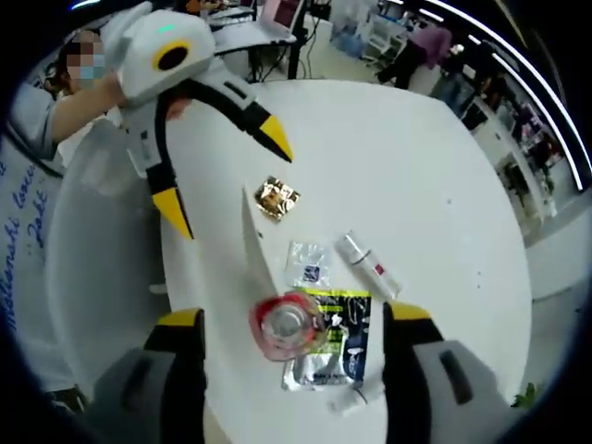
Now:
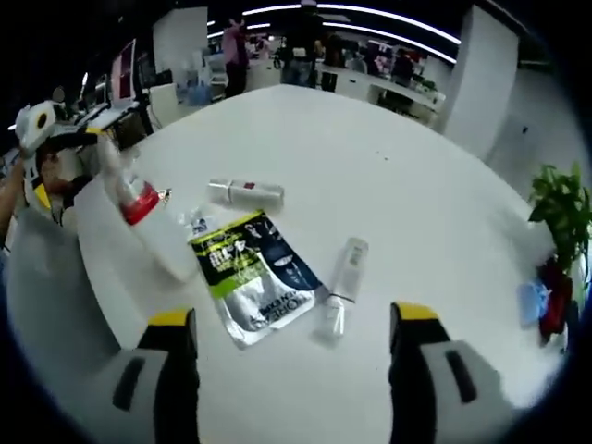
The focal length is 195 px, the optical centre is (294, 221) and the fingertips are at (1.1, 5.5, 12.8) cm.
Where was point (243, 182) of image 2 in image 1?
[377, 261]
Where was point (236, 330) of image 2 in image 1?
[289, 377]
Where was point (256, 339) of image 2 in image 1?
[297, 389]
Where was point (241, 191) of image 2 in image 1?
[369, 270]
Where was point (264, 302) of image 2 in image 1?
[321, 370]
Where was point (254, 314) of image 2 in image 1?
[309, 374]
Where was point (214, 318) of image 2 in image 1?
[279, 362]
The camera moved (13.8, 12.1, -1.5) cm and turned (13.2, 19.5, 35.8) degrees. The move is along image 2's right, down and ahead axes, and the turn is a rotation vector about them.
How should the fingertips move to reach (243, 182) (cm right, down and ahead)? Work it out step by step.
Same point in image 1: (377, 261)
Lens distortion: too large to triangulate
Depth ~ 28.5 cm
Right of the camera ~ -7.6 cm
Down from the camera ~ -5.9 cm
From the fingertips = (right, down, depth) - fingertips = (-7.6, -5.9, 28.5) - (1.1, 5.5, 12.8) = (-8.7, -11.4, 15.7) cm
Would the fingertips close on that exact spot? no
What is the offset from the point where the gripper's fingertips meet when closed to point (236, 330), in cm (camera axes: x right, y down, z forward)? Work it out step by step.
Same point in image 1: (289, 377)
Lens distortion: too large to triangulate
Depth ~ 17.6 cm
Right of the camera ~ -6.1 cm
Down from the camera ~ 11.6 cm
From the fingertips = (right, down, depth) - fingertips = (-6.1, 11.6, 17.6) - (1.1, 5.5, 12.8) = (-7.2, 6.1, 4.8) cm
Would the fingertips close on that exact spot? no
